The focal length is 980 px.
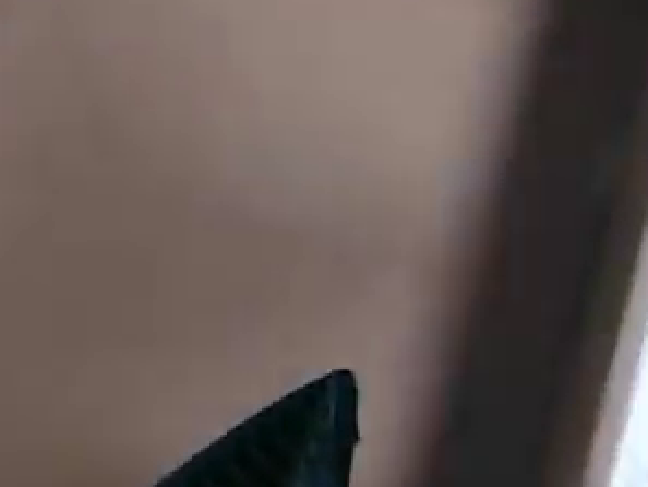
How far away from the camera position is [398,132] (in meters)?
0.227

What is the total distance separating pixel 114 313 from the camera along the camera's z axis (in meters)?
0.229

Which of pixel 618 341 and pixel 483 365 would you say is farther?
pixel 483 365

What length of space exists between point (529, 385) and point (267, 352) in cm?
5.9

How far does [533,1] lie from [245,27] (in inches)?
2.68

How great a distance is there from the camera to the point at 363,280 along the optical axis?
0.729 ft

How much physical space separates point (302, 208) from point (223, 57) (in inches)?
1.61

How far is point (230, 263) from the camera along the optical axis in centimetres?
22.7

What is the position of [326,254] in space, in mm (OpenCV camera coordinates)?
(1, 2, 225)

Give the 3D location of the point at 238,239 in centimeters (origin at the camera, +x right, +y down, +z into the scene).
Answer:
(-1.9, -0.1, 22.8)

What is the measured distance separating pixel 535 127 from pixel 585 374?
6.7 cm

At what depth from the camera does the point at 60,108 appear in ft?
0.785

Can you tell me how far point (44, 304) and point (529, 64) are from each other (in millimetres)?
124

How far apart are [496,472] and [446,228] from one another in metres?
0.055

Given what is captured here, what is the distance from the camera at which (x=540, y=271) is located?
0.711 feet

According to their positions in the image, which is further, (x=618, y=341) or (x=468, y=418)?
(x=468, y=418)

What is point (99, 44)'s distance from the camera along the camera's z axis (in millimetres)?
241

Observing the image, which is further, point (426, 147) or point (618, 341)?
point (426, 147)

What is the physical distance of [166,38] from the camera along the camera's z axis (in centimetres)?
23.9

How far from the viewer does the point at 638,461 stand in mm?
209

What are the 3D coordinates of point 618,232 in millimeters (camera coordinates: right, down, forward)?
(59, -2, 194)
